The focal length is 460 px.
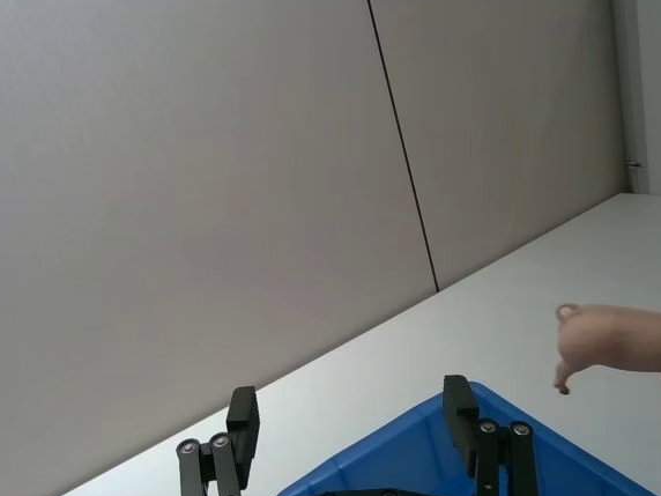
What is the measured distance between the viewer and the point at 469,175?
2.142 feet

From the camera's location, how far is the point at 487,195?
674mm

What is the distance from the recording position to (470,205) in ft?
2.177

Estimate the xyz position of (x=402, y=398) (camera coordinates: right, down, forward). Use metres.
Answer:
(0.074, 0.153, 0.466)

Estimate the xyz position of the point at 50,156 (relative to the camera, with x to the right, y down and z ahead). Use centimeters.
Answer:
(-26.6, -8.7, 42.5)

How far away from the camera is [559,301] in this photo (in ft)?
1.809

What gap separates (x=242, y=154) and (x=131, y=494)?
36.2 centimetres

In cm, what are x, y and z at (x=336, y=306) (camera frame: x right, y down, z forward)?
(0.8, 7.6, 59.1)

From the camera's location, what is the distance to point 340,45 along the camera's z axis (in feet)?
1.763

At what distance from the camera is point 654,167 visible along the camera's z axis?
728 mm

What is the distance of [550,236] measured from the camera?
0.722 metres

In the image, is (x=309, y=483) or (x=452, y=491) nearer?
(x=309, y=483)

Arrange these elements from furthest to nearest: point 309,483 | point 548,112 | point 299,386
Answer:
point 548,112 > point 299,386 > point 309,483

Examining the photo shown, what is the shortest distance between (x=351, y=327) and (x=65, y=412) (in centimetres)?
33.9

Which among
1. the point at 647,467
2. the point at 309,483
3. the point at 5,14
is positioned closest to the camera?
the point at 309,483

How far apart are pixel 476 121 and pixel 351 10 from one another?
0.768 ft

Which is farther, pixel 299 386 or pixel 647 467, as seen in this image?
pixel 299 386

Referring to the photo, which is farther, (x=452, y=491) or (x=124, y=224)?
(x=124, y=224)

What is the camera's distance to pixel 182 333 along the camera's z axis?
0.502 meters

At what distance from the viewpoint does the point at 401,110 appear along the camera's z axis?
1.926ft

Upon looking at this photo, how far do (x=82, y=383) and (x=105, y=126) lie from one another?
26.1cm

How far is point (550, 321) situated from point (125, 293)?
18.39 inches

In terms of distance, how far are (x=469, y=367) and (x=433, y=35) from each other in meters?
0.416
